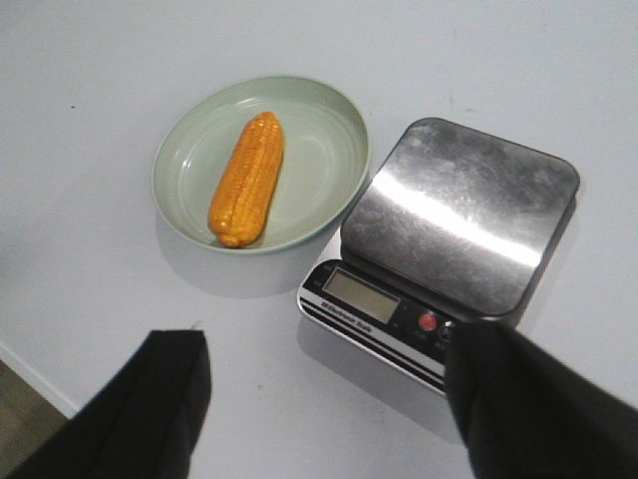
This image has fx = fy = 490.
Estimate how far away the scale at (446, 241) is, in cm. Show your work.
Physical size ≈ 13.6 cm
Edge pixels: (361, 196), (530, 294)
Size in pixels = √((530 − 361)² + (294 − 196)²) = 195 px
Distance from the camera = focal length × physical size / size in pixels = 490 × 13.6 / 195 = 34.2 cm
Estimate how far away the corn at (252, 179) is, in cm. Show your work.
Physical size ≈ 4.3 cm
Edge pixels: (224, 172), (274, 186)
Size in pixels = √((274 − 224)² + (186 − 172)²) = 52 px
Distance from the camera = focal length × physical size / size in pixels = 490 × 4.3 / 52 = 40.5 cm
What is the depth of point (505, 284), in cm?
32.5
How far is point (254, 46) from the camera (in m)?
0.562
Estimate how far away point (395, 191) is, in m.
0.377
